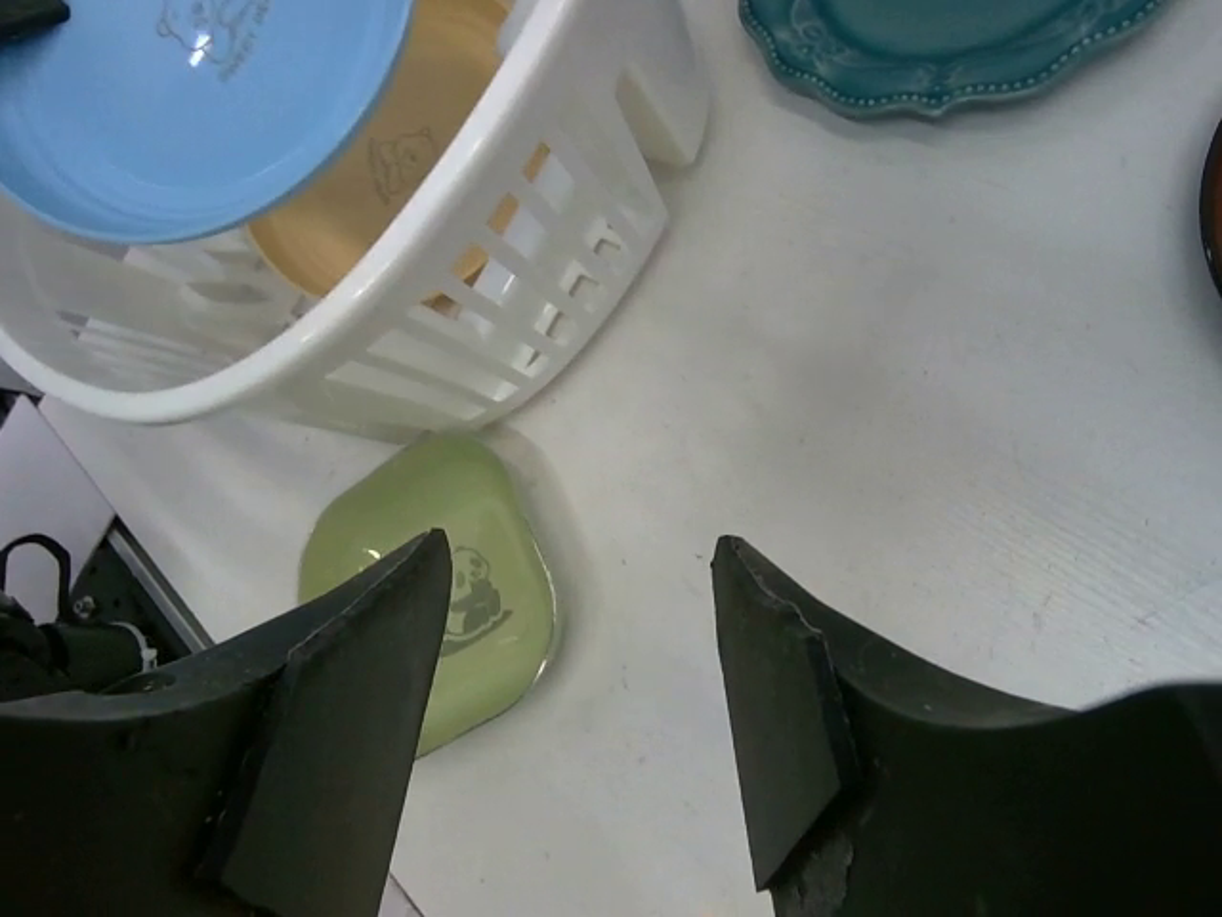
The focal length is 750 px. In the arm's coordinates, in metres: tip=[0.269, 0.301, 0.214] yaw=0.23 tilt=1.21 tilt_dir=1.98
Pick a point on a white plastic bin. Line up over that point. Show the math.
White plastic bin: pixel (482, 354)
Going straight down, the gripper lands at: (797, 625)
Offset right in the picture: about -0.114 m
Offset up in the picture: about 0.115 m
Picture right, in the arm's axes = (cos(yaw), sin(yaw)) = (cos(0.23), sin(0.23)) = (0.974, 0.228)
Picture up, in the arm's axes = (-sin(yaw), cos(yaw)) = (-0.228, 0.974)
Move = offset right * picture right + offset up * picture up = -0.114 * (0.974, 0.228) + 0.115 * (-0.228, 0.974) = (-0.137, 0.086) m
Target = tip + move = (0.269, 0.301) + (-0.137, 0.086) = (0.132, 0.387) m
Length of the move = sqrt((-0.137)^2 + 0.086^2) = 0.162 m
Lined up already (within 0.02 m)? 0.162 >= 0.02, so no
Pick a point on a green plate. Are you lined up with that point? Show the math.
Green plate: pixel (447, 482)
Going straight down, the gripper lands at: (797, 625)
Offset right in the picture: about -0.176 m
Offset up in the picture: about 0.078 m
Picture right, in the arm's axes = (cos(yaw), sin(yaw)) = (cos(0.23), sin(0.23)) = (0.974, 0.228)
Picture up, in the arm's axes = (-sin(yaw), cos(yaw)) = (-0.228, 0.974)
Move = offset right * picture right + offset up * picture up = -0.176 * (0.974, 0.228) + 0.078 * (-0.228, 0.974) = (-0.189, 0.036) m
Target = tip + move = (0.269, 0.301) + (-0.189, 0.036) = (0.080, 0.337) m
Length of the move = sqrt((-0.189)^2 + 0.036^2) = 0.192 m
Lined up (within 0.02 m)? 0.192 >= 0.02, so no
